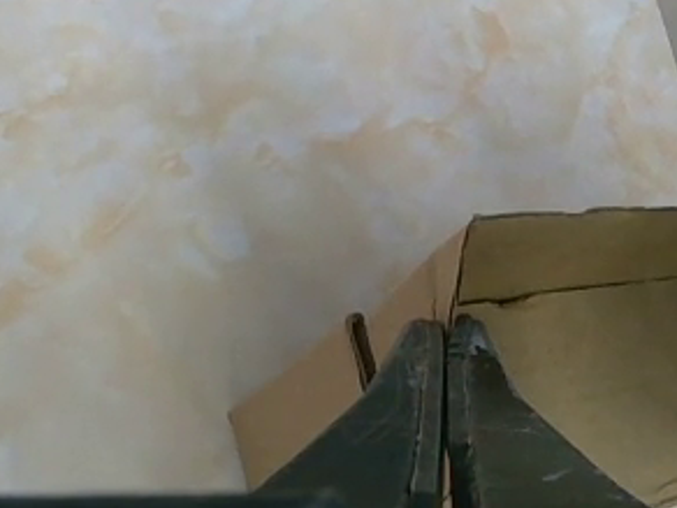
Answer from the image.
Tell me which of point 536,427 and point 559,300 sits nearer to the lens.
point 536,427
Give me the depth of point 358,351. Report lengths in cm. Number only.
18.1
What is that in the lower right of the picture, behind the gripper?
It's an open brown cardboard box.
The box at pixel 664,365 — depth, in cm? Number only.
19.1
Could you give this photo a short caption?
Gripper over an open cardboard box
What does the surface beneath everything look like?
Cream and beige marble-patterned
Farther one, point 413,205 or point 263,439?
point 413,205
